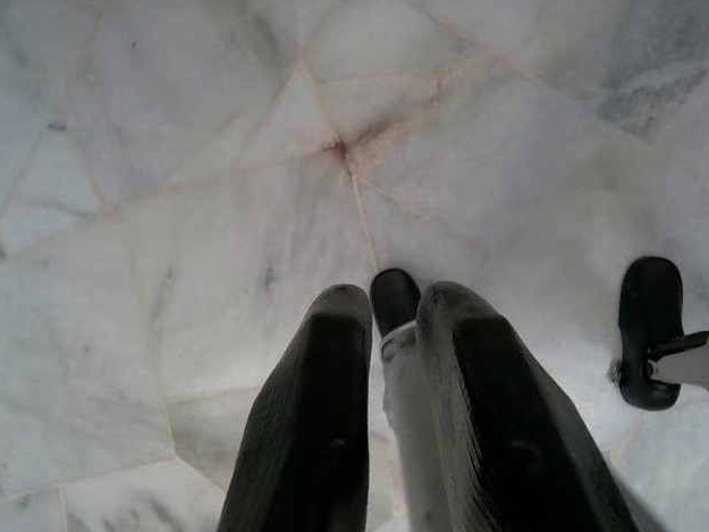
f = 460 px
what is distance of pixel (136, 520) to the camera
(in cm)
approx. 76 centimeters
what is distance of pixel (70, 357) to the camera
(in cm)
approx. 77 centimeters
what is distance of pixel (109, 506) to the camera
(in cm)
approx. 76 centimeters
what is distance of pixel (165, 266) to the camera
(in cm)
approx. 73 centimeters
